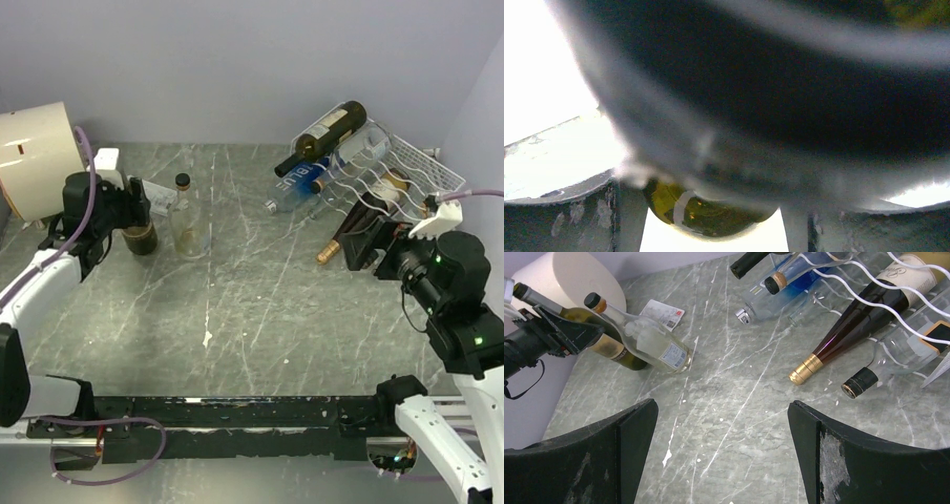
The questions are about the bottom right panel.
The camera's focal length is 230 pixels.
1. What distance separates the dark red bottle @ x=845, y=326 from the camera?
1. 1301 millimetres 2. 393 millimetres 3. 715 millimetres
2. 393 millimetres
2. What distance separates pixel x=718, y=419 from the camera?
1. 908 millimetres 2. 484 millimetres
2. 484 millimetres
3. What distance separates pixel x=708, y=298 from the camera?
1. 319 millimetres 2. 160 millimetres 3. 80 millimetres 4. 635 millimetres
4. 635 millimetres
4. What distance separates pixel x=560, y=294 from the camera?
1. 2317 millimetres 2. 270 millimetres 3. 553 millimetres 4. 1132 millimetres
3. 553 millimetres
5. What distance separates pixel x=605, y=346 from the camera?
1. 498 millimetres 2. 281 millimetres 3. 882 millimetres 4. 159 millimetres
1. 498 millimetres
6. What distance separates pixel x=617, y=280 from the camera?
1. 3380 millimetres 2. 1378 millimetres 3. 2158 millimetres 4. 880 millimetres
4. 880 millimetres
